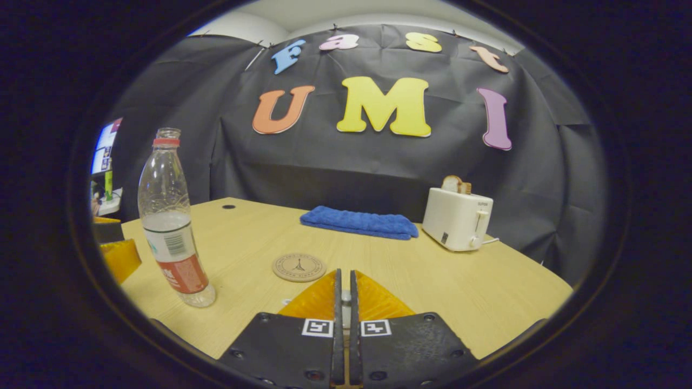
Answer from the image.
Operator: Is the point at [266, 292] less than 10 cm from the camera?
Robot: no
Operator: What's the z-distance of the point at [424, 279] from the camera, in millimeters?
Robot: 254 mm
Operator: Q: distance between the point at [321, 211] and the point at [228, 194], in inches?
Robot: 23.3 in
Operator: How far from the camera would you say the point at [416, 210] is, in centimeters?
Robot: 60.2 cm
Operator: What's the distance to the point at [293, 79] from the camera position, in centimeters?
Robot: 66.2 cm
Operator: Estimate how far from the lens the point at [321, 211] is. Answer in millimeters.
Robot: 608 mm
